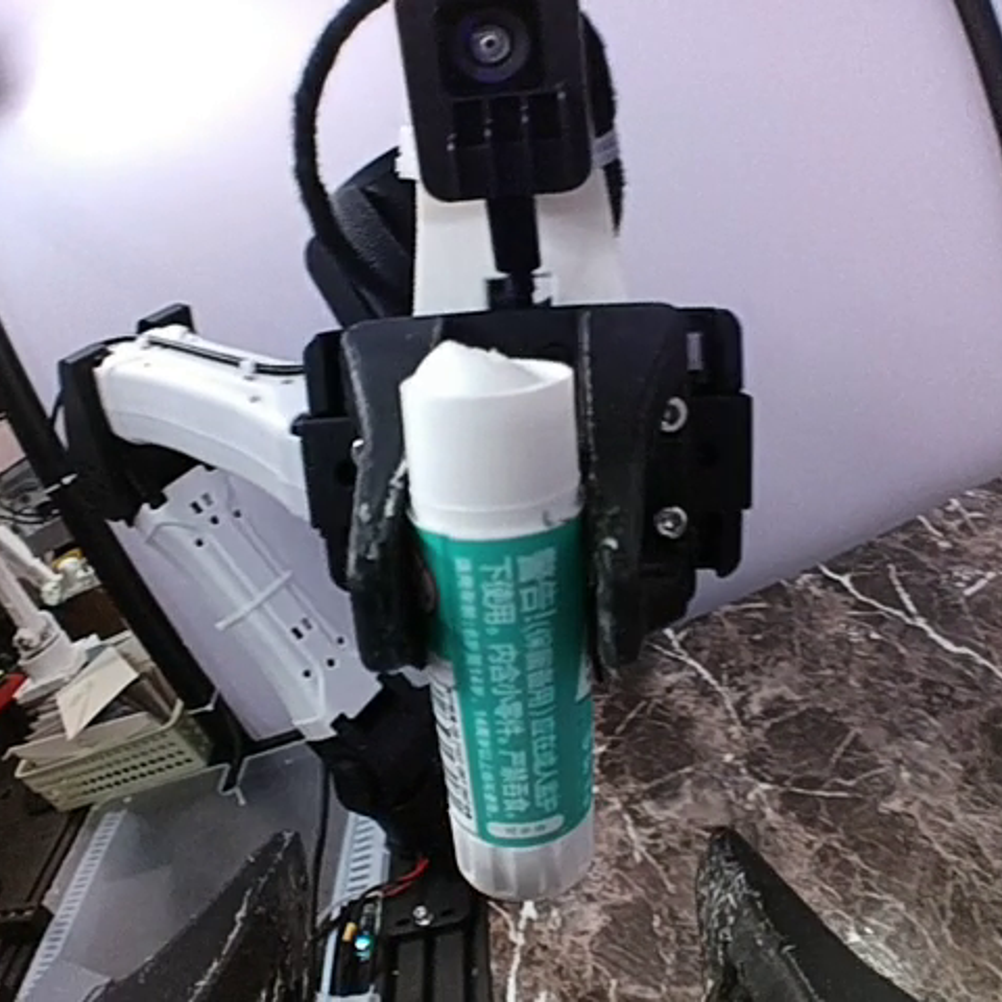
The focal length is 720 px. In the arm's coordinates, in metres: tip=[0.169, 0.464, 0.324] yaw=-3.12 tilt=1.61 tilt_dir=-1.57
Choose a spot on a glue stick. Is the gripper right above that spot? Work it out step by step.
Glue stick: at (508, 710)
Spot straight below the gripper: below the image
Error right in the image ~ 0.009 m
Error up in the image ~ 0.007 m
Image right, in the arm's axes = (cos(yaw), sin(yaw)) = (cos(-3.12), sin(-3.12)) = (-1.000, -0.022)
Image up, in the arm's axes = (-sin(yaw), cos(yaw)) = (0.022, -1.000)
Move = error right * image right + error up * image up = 0.009 * (-1.000, -0.022) + 0.007 * (0.022, -1.000) = (-0.009, -0.007) m
Target = tip + move = (0.169, 0.464) + (-0.009, -0.007) = (0.160, 0.457) m
Distance to move = sqrt((-0.009)**2 + (-0.007)**2) = 0.011 m
Lined up (within 0.02 m)? 0.011 < 0.02, so yes
